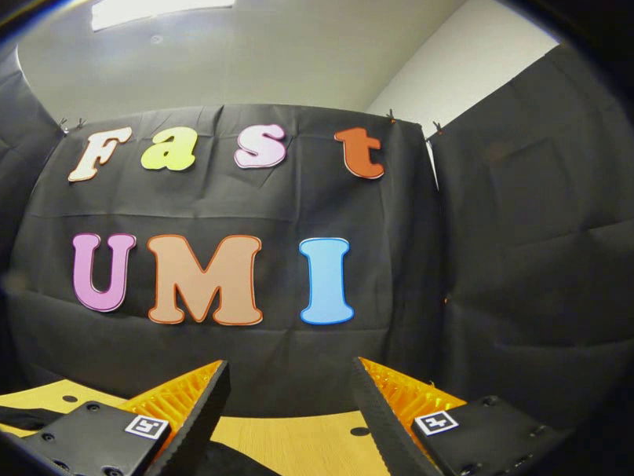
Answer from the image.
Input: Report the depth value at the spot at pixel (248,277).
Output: About 753 mm
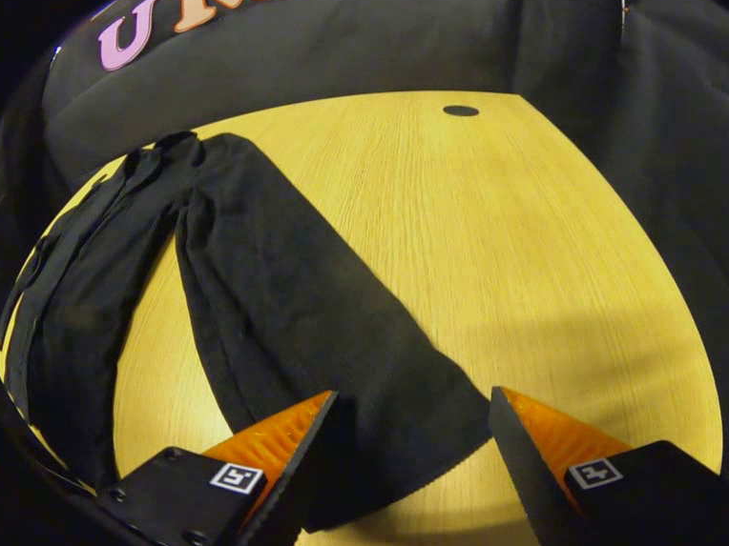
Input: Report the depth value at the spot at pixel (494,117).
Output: About 402 mm
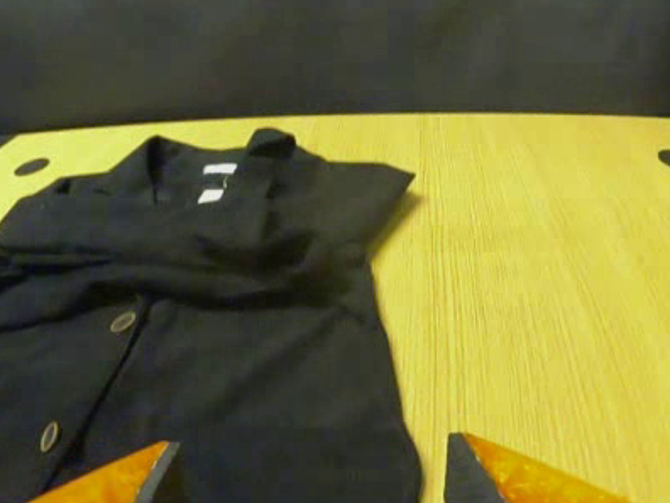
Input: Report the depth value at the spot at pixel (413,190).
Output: About 546 mm
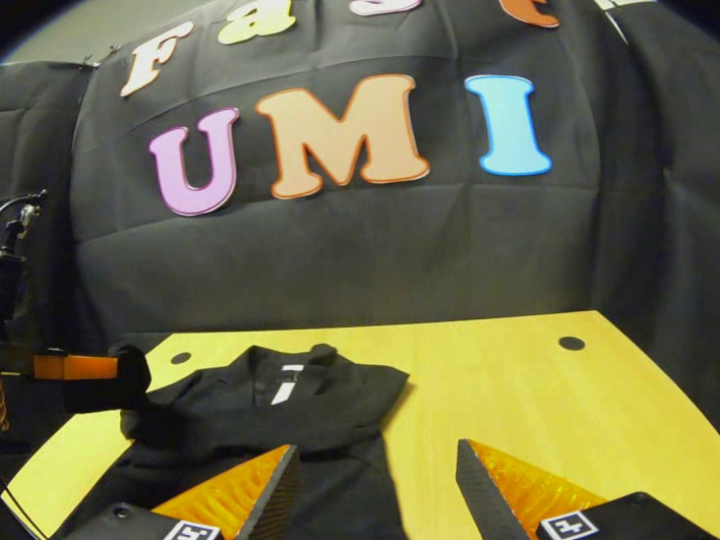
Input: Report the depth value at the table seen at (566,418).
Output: About 335 mm
